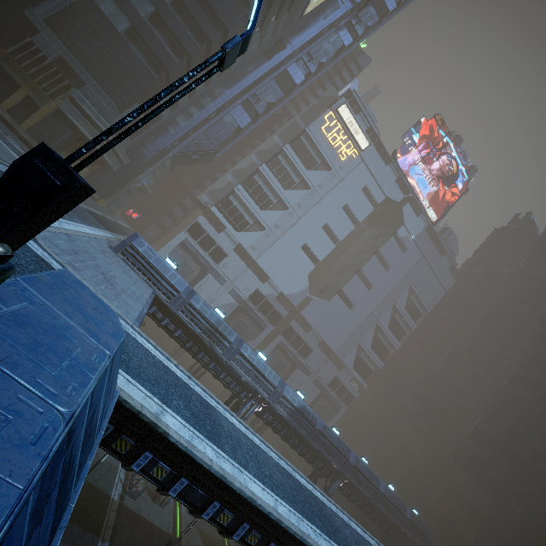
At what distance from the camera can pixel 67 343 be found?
8.17 ft

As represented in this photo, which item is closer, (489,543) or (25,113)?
(25,113)

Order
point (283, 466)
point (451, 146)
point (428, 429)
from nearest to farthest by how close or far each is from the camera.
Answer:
point (283, 466) → point (428, 429) → point (451, 146)

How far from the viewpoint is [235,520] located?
841 centimetres

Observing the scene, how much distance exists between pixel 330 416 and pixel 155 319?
49937 millimetres

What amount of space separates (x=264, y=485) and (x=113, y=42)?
3648 centimetres

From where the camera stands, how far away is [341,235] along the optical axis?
5509 centimetres

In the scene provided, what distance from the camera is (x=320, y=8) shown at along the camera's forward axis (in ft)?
136

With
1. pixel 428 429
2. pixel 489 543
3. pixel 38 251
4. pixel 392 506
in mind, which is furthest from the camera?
pixel 428 429

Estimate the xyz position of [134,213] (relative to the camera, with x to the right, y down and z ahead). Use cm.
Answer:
(-2809, -1201, 5531)

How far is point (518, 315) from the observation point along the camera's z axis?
190 feet

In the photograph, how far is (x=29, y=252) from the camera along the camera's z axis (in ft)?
27.7

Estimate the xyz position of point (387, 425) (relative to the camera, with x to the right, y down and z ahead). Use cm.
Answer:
(2465, 3272, 5866)

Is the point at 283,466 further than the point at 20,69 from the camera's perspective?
No

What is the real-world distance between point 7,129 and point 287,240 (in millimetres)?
38393

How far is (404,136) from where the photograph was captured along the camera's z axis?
58312mm

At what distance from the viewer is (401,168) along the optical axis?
5812 centimetres

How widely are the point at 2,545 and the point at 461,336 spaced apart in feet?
257

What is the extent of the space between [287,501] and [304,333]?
44.9 meters

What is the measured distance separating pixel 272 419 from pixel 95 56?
37.5 metres

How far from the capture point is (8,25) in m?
23.2

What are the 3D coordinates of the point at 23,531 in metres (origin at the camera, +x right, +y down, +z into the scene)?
(-1.21, 1.25, 1.33)

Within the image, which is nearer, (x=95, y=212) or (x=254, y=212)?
(x=95, y=212)
